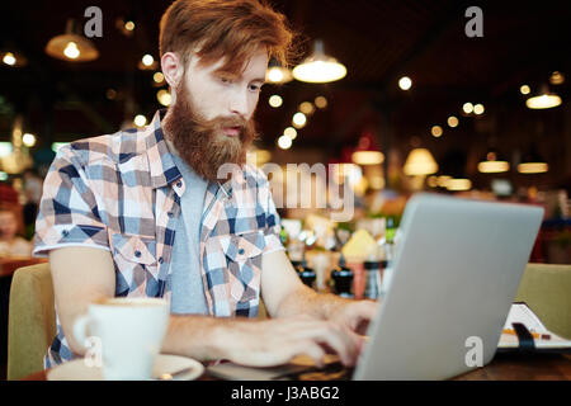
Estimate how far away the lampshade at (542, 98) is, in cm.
542.6
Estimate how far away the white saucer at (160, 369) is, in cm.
70.3
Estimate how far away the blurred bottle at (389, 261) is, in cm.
223.8
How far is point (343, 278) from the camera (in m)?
1.940
